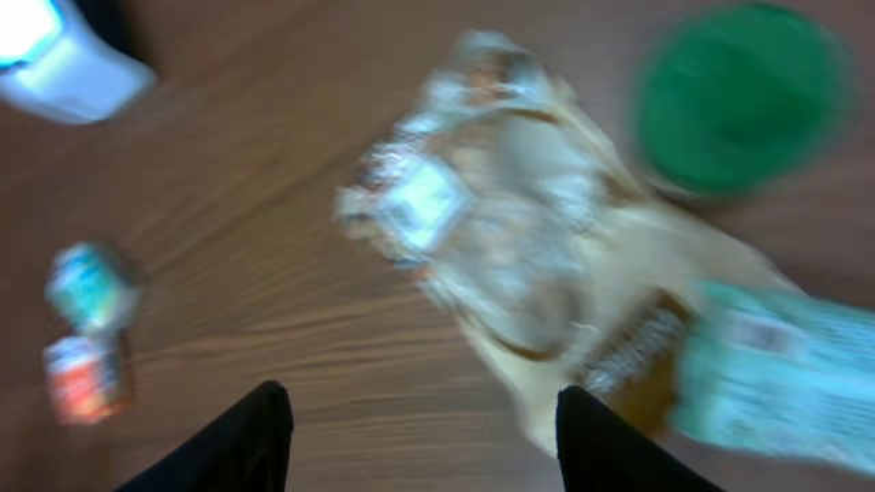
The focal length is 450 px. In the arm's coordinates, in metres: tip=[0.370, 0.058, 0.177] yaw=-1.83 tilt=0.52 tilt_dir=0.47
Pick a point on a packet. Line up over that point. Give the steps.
Packet: pixel (775, 383)
Where the gripper would land: (538, 297)
Error right in the image ~ 0.108 m
Error up in the image ~ -0.031 m
Image right, in the arm's axes = (cos(yaw), sin(yaw)) = (cos(-1.83), sin(-1.83)) = (-0.256, -0.967)
Image up, in the arm's axes = (-sin(yaw), cos(yaw)) = (0.967, -0.256)
Move = error right * image right + error up * image up = 0.108 * (-0.256, -0.967) + (-0.031) * (0.967, -0.256) = (-0.058, -0.097) m
New position = tip + move = (0.370, 0.058) + (-0.058, -0.097) = (0.312, -0.039) m
Distance to move = sqrt((-0.058)**2 + (-0.097)**2) = 0.113 m
Lined up already (within 0.02 m)? 0.113 >= 0.02, so no
